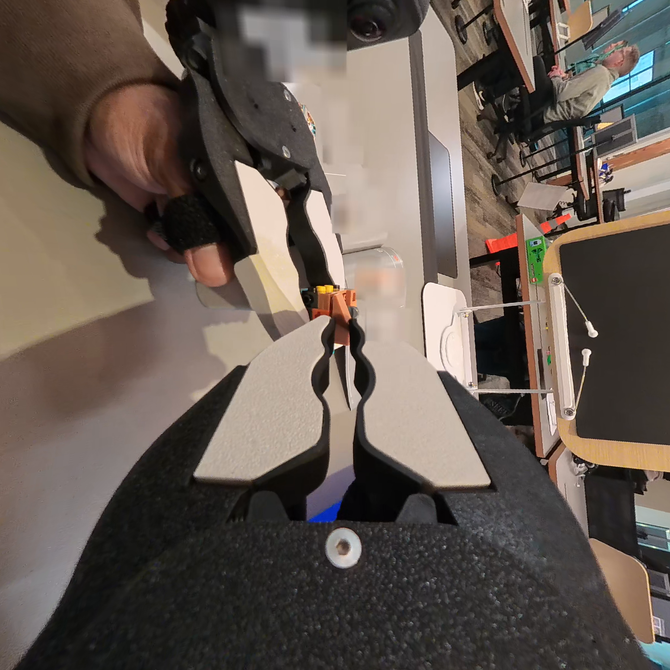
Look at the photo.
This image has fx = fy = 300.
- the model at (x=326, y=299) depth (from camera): 6 inches
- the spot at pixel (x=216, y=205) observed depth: 5 inches
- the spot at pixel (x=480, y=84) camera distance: 126 inches
